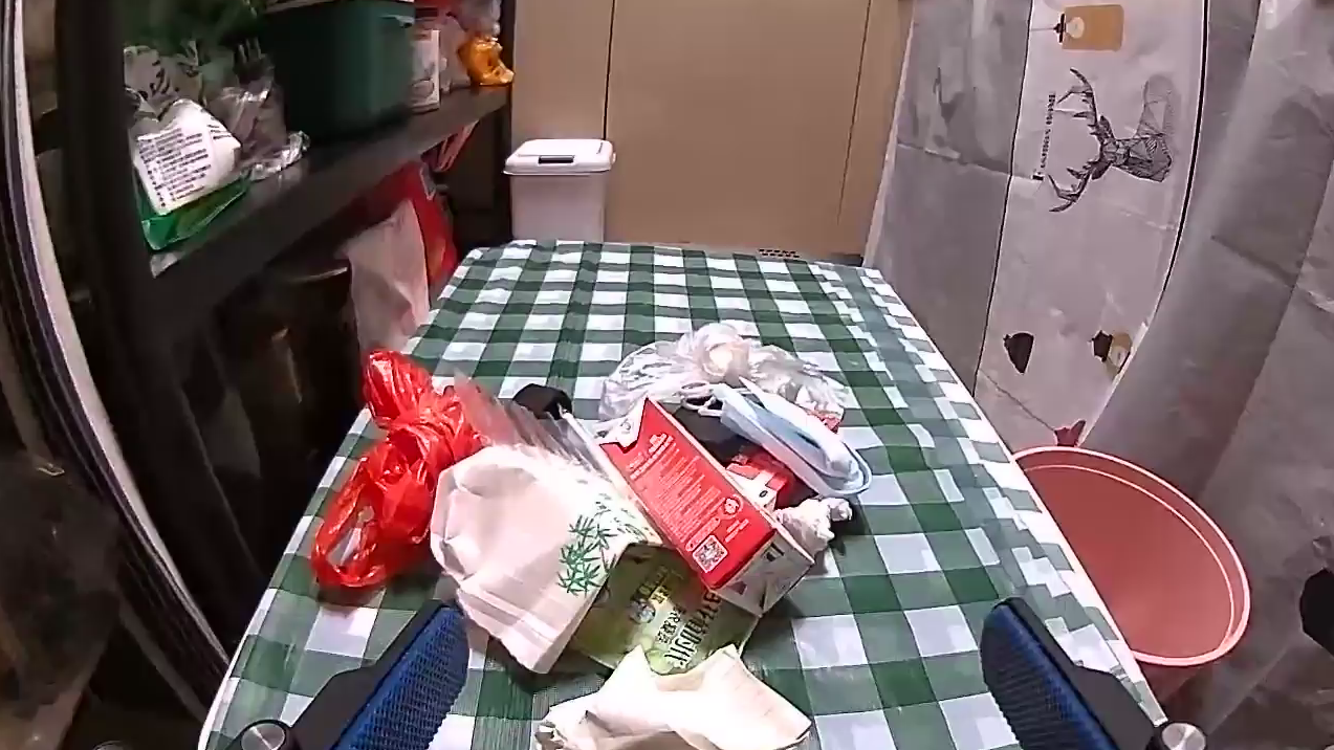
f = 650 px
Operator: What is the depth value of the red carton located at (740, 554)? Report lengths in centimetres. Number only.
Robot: 26.8
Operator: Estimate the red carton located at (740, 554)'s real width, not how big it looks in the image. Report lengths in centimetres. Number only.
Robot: 4.1
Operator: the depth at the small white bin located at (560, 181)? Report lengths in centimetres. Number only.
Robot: 108.5
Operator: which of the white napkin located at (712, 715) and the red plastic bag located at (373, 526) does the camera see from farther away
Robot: red plastic bag
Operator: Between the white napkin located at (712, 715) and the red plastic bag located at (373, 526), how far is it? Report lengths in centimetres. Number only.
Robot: 19.0
